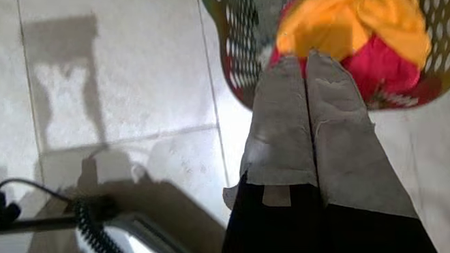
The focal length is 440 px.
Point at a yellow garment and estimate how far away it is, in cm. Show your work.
Location: (354, 6)
Edges: (288, 12), (424, 24)
Span in pixels = √((424 − 288)² + (24 − 12)²) = 137 px
True span ≈ 18.5 cm
Distance from the camera = focal length × true span / span in pixels = 440 × 18.5 / 137 = 59.4 cm
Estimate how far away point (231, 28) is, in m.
0.539
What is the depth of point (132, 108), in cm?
81.3
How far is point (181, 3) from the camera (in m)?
0.823
